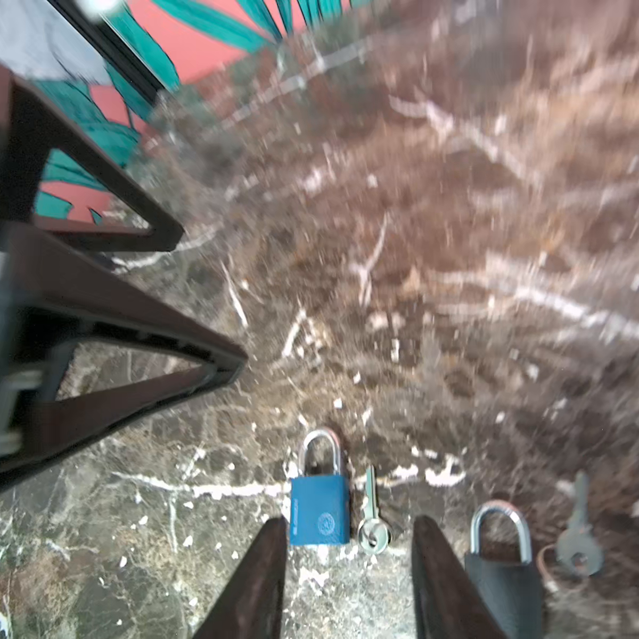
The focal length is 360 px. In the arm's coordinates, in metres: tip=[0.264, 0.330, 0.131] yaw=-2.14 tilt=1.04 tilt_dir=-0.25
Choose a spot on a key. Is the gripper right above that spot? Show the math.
Key: at (578, 551)
Going straight down, the gripper lands at: (446, 535)
Error right in the image ≈ 0.057 m
Error up in the image ≈ -0.006 m
Image right, in the arm's axes = (cos(yaw), sin(yaw)) = (cos(-2.14), sin(-2.14)) = (-0.539, -0.842)
Image up, in the arm's axes = (-sin(yaw), cos(yaw)) = (0.842, -0.539)
Move = error right × image right + error up × image up = 0.057 × (-0.539, -0.842) + (-0.006) × (0.842, -0.539) = (-0.036, -0.045) m
Goal = tip + move = (0.264, 0.330) + (-0.036, -0.045) = (0.228, 0.285) m
Distance to move = √((-0.036)² + (-0.045)²) = 0.058 m
Lined up (within 0.02 m)? 0.058 ≥ 0.02, so no
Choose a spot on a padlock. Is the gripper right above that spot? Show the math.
Padlock: at (319, 515)
Going straight down, the gripper lands at: (446, 535)
Error right in the image ≈ -0.069 m
Error up in the image ≈ 0.010 m
Image right, in the arm's axes = (cos(yaw), sin(yaw)) = (cos(-2.14), sin(-2.14)) = (-0.539, -0.842)
Image up, in the arm's axes = (-sin(yaw), cos(yaw)) = (0.842, -0.539)
Move = error right × image right + error up × image up = -0.069 × (-0.539, -0.842) + 0.010 × (0.842, -0.539) = (0.046, 0.053) m
Goal = tip + move = (0.264, 0.330) + (0.046, 0.053) = (0.310, 0.383) m
Distance to move = √(0.046² + 0.053²) = 0.070 m
Lined up (within 0.02 m)? 0.070 ≥ 0.02, so no
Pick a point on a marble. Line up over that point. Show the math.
Marble: at (517, 249)
Going straight down, the gripper lands at: (446, 535)
Error right in the image ≈ 0.065 m
Error up in the image ≈ 0.145 m
Image right, in the arm's axes = (cos(yaw), sin(yaw)) = (cos(-2.14), sin(-2.14)) = (-0.539, -0.842)
Image up, in the arm's axes = (-sin(yaw), cos(yaw)) = (0.842, -0.539)
Move = error right × image right + error up × image up = 0.065 × (-0.539, -0.842) + 0.145 × (0.842, -0.539) = (0.087, -0.133) m
Goal = tip + move = (0.264, 0.330) + (0.087, -0.133) = (0.351, 0.197) m
Distance to move = √(0.087² + (-0.133)²) = 0.159 m
Lined up to begin with (within 0.02 m)? 0.159 ≥ 0.02, so no
